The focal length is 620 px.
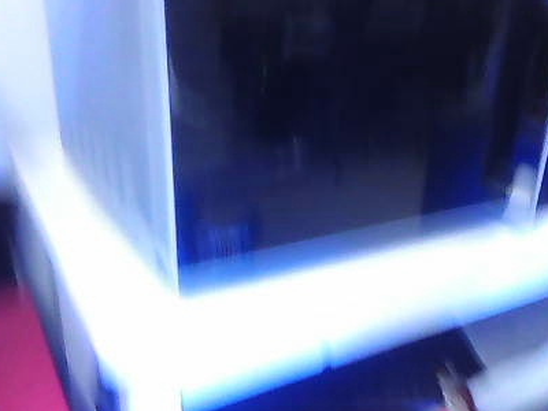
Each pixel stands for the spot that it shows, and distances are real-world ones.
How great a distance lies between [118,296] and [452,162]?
0.30 meters

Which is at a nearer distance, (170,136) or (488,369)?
(170,136)

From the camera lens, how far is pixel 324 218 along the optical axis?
48.6cm

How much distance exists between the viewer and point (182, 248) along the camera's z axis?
1.403 ft

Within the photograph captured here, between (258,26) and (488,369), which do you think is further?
(488,369)

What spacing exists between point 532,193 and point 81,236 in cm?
41.2

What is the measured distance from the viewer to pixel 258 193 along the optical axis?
44.3 cm

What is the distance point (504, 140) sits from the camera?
56.0 centimetres

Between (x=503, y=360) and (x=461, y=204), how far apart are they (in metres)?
0.33

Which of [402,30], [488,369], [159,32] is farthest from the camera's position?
[488,369]

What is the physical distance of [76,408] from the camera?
596mm

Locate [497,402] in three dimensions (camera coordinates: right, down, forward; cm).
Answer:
(27.3, 24.0, 73.2)

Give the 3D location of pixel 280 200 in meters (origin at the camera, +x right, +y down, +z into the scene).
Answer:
(0.005, -0.003, 0.456)

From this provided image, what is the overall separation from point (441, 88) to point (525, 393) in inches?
17.58

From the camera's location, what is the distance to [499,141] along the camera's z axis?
55.7cm

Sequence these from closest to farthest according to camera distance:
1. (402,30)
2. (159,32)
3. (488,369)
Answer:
1. (159,32)
2. (402,30)
3. (488,369)

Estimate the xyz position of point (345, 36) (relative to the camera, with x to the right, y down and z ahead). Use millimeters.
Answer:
(50, -117, 433)

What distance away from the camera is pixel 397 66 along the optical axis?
467 mm

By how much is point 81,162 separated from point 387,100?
1.042 ft

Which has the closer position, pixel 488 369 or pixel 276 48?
pixel 276 48

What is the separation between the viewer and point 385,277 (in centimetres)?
53.1

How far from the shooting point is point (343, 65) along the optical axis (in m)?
0.44

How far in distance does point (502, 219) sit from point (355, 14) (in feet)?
0.92
